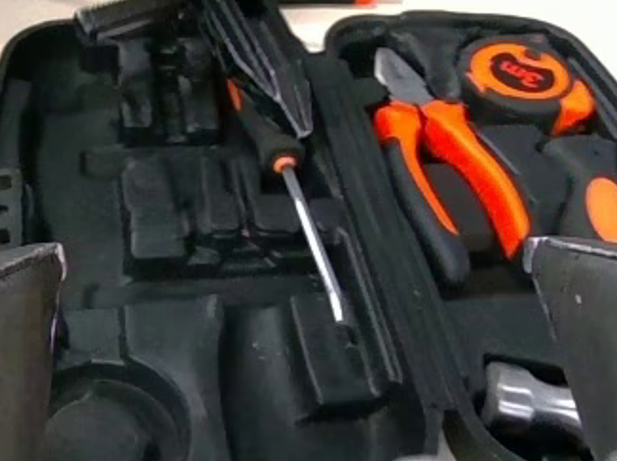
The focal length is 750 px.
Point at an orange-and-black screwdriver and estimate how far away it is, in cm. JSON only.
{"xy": [280, 152], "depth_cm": 29.7}
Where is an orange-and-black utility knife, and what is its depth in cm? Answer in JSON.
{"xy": [515, 78], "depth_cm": 34.3}
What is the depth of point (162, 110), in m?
0.320
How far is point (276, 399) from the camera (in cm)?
23.4
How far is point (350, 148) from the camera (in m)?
0.299
